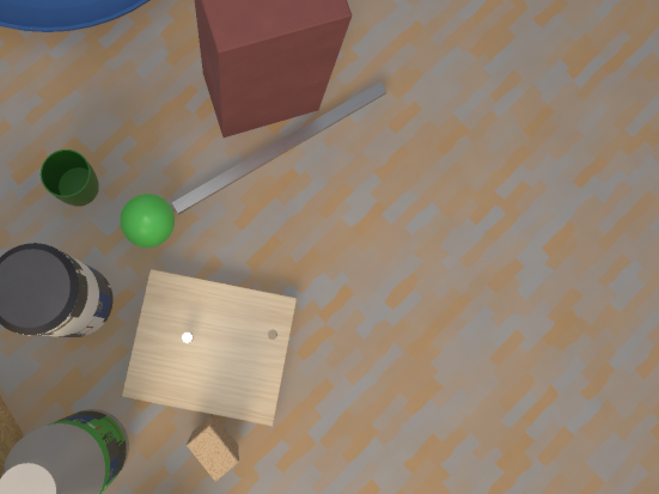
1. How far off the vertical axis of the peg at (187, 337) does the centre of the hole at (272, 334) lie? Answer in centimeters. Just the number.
6.1
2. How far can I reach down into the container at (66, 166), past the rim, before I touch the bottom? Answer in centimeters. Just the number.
4.4
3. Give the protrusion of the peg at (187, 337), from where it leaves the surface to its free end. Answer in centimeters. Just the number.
1.5
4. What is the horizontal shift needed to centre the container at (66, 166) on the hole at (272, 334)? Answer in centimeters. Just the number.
18.5
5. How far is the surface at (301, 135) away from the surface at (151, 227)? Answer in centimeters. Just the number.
13.9
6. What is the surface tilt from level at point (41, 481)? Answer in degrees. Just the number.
0
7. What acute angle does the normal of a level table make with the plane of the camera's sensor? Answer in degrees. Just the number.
80
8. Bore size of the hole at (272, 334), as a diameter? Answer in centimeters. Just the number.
0.7
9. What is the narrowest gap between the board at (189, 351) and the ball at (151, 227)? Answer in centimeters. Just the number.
1.6
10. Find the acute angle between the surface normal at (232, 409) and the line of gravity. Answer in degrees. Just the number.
0
